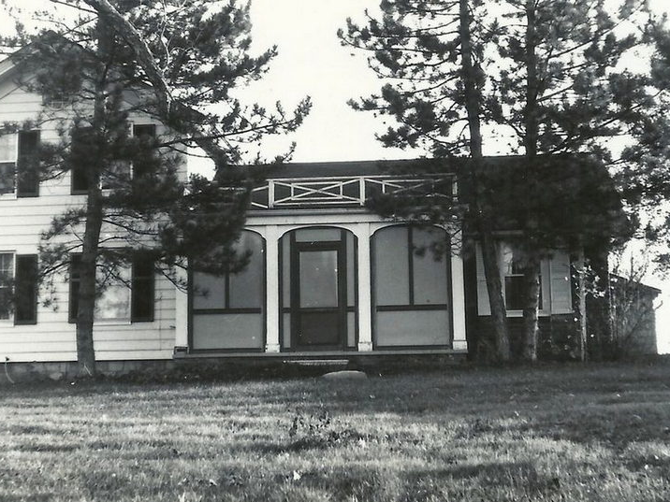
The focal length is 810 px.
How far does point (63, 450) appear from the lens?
7.27 metres

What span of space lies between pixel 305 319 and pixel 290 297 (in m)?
0.58

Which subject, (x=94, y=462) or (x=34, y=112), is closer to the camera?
(x=94, y=462)

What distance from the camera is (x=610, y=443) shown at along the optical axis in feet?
24.2

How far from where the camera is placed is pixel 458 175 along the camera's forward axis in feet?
54.5

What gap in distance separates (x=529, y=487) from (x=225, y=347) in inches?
488

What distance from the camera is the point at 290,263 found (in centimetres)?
1758

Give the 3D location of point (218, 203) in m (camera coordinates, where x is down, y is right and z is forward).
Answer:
(-0.91, -2.21, 15.39)

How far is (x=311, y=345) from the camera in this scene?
17578 mm

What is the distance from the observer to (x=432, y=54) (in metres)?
17.0

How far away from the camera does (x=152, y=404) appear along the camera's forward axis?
35.4 ft

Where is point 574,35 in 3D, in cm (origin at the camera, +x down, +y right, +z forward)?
(-435, 483, 1637)

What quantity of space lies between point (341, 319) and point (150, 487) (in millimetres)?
11639

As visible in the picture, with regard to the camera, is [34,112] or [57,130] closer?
[57,130]

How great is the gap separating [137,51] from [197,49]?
1.57 meters

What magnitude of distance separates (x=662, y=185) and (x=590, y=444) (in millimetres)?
10315

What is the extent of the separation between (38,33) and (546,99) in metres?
9.77

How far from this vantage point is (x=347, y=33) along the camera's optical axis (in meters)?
17.2

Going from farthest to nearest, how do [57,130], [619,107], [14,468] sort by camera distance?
[619,107] > [57,130] > [14,468]

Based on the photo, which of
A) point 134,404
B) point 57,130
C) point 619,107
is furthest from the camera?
point 619,107

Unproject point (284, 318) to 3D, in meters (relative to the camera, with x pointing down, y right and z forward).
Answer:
(1.46, -1.09, 17.56)

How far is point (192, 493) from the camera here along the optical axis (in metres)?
5.80

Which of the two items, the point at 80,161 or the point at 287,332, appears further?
the point at 287,332
